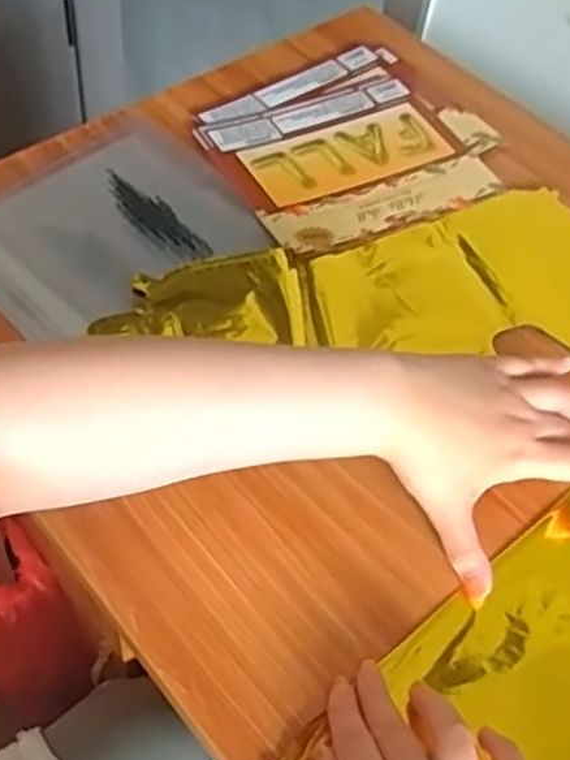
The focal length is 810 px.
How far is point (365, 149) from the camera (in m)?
0.67
